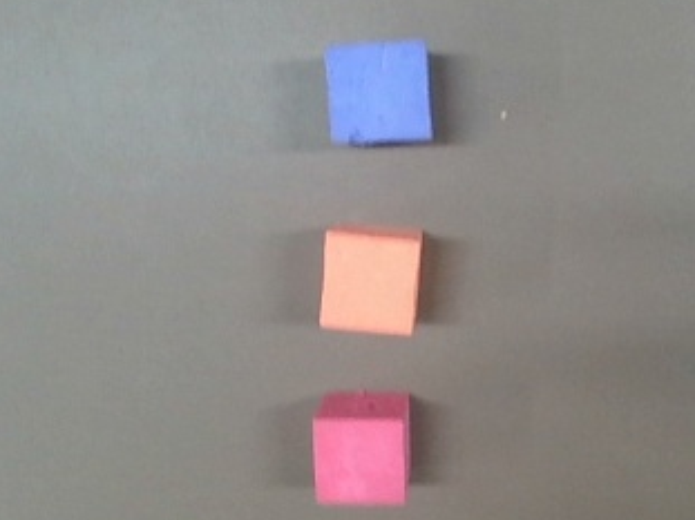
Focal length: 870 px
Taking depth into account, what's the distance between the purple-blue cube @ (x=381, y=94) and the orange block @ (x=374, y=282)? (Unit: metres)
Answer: 0.118 m
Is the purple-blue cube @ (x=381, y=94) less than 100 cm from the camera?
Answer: yes
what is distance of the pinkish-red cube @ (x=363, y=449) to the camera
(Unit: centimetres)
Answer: 56.8 cm
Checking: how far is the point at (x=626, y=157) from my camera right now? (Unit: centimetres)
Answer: 57.6 cm
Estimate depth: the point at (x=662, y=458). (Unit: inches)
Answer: 23.6 in
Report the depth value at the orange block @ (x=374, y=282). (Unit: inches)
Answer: 22.0 in
